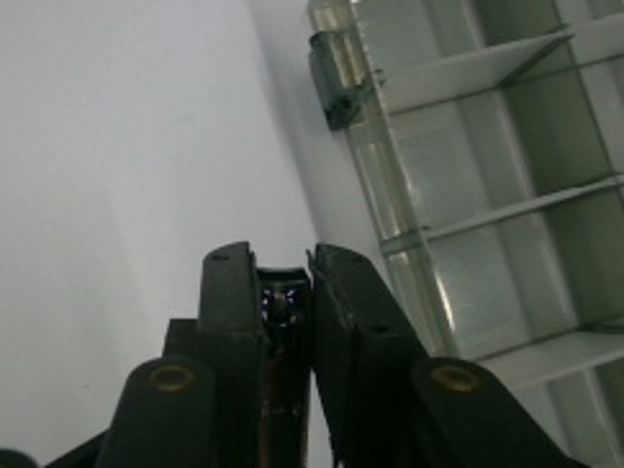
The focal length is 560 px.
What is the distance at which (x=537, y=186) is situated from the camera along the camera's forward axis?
0.216 m

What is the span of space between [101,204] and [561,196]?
148 millimetres

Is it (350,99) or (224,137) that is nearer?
(350,99)

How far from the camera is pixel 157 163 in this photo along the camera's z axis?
0.196 metres

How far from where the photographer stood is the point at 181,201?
19.5cm

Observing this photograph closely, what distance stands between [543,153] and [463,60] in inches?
2.12

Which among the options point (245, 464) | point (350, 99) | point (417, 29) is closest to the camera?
point (245, 464)

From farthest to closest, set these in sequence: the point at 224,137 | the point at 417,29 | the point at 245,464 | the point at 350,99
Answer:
the point at 417,29 → the point at 224,137 → the point at 350,99 → the point at 245,464

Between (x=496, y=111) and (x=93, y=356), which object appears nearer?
(x=93, y=356)

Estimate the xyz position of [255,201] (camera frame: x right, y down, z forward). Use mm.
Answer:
(-21, -11, 201)

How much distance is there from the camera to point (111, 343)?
0.183 meters

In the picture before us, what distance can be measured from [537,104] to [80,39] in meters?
0.164

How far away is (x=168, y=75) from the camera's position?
0.201m

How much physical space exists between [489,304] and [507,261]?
0.69 inches

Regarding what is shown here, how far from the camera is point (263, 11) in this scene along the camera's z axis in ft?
0.697

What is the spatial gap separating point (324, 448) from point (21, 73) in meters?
0.172

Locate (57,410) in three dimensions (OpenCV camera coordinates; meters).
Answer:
(-0.086, 0.060, 0.176)

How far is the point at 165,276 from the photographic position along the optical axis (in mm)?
190

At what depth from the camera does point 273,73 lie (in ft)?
0.687

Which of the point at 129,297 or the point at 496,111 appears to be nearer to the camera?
the point at 129,297

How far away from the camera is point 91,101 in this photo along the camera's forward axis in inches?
7.64

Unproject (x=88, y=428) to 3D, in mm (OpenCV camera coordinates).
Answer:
(-76, 66, 178)
